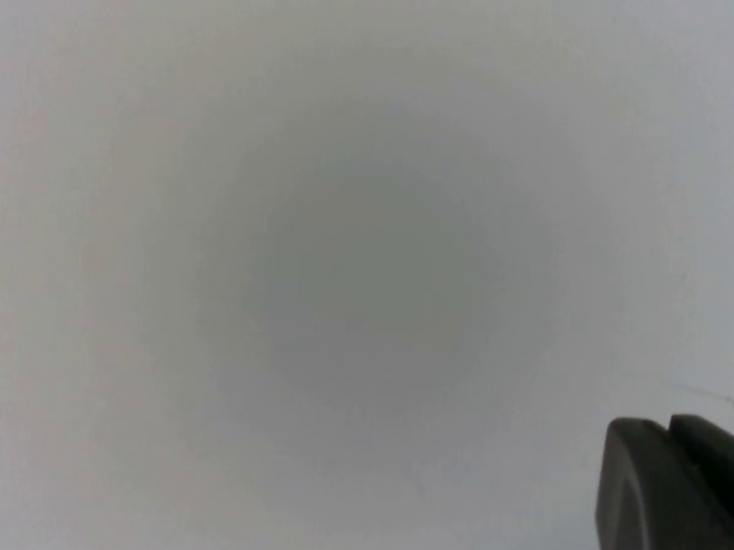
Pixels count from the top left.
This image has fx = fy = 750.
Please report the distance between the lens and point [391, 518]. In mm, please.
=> 535
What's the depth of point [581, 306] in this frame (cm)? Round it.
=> 55
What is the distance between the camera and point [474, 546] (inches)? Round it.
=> 22
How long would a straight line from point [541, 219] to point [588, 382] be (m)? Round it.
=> 0.13
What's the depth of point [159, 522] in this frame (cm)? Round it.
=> 49
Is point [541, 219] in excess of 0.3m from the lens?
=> yes
